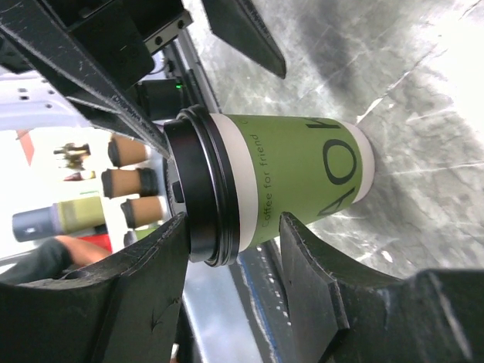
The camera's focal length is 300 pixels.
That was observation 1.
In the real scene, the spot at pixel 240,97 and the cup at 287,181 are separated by 21.0 centimetres, point to point.
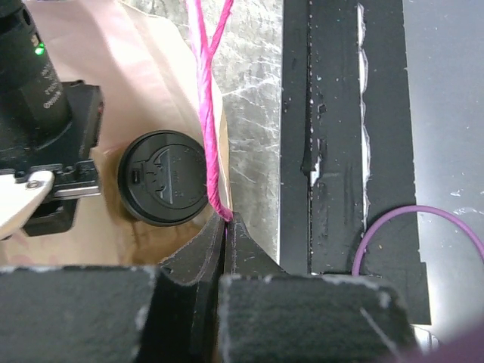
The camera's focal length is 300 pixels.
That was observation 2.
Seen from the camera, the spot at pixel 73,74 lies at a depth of 22.1 centimetres.
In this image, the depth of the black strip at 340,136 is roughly 36.7 centimetres.
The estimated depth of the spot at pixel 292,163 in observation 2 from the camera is 37.9 centimetres.
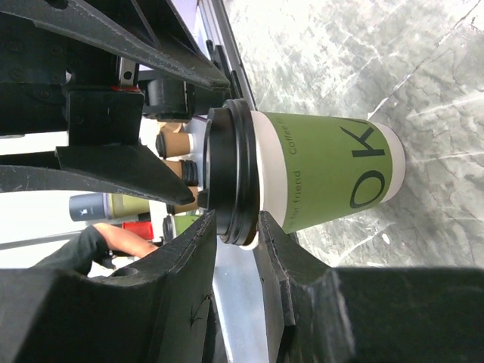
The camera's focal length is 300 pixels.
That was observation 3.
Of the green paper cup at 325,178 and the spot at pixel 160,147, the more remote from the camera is the spot at pixel 160,147.
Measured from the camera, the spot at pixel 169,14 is 16.8 centimetres away.
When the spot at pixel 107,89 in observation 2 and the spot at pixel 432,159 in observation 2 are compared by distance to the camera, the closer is the spot at pixel 107,89 in observation 2.
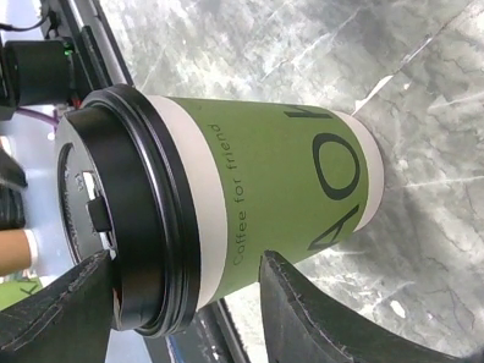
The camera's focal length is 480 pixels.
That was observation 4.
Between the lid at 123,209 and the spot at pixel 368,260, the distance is 13.6 centimetres.
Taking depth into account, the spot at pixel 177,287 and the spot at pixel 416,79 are 12.6 centimetres apart.
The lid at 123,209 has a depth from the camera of 13.2 centimetres.
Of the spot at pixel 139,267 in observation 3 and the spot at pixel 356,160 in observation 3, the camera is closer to the spot at pixel 139,267 in observation 3.
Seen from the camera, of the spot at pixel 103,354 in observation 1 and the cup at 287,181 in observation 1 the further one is the cup at 287,181 in observation 1.
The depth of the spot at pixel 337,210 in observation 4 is 18.7 centimetres.
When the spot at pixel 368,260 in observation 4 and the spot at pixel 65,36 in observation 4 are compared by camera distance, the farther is the spot at pixel 65,36 in observation 4.
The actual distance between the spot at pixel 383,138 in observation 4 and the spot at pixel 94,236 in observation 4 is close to 12.9 centimetres.
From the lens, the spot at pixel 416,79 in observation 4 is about 19.7 centimetres away.
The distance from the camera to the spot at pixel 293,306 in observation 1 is 10.6 centimetres.
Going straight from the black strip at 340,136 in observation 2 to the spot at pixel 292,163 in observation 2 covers 6.8 centimetres.
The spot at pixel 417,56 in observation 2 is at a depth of 35.8 centimetres.
